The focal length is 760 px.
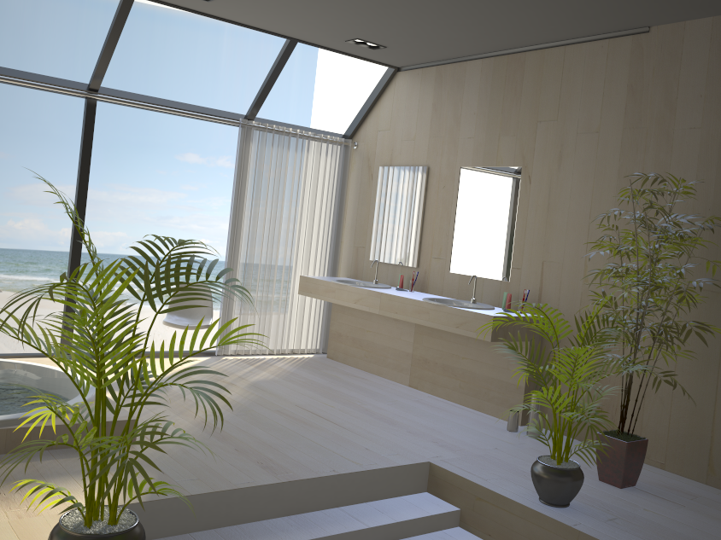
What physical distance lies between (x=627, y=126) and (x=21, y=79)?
4.31 meters

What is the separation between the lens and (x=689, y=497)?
413cm

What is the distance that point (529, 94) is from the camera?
5.58 m

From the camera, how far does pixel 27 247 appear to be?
15.3 m

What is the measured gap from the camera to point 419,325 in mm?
6223

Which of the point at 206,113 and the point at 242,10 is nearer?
the point at 242,10

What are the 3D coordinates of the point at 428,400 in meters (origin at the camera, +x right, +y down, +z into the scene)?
(0.52, 1.00, 5.86)

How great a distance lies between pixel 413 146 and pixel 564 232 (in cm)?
184

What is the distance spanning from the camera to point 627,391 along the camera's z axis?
4147 millimetres

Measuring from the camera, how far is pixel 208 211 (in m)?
16.7

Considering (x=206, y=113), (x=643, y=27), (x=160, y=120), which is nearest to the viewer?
(x=643, y=27)

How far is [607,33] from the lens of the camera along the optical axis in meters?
5.04

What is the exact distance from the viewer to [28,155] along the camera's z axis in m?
15.1

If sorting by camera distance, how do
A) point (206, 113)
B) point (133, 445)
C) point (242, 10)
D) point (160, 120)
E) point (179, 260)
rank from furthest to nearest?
point (160, 120)
point (206, 113)
point (242, 10)
point (133, 445)
point (179, 260)

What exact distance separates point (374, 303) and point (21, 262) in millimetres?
11533

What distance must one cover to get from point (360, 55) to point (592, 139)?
2.29m

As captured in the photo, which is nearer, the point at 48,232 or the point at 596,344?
the point at 596,344

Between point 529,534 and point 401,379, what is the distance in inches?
108

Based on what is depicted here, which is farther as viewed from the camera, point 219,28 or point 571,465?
point 219,28

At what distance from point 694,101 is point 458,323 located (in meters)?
2.09

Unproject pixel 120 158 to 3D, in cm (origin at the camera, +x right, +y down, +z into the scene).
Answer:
(-507, -237, 1595)

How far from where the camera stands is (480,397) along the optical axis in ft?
18.5

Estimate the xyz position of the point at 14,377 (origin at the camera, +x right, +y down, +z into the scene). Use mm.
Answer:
(-2246, 697, 4972)
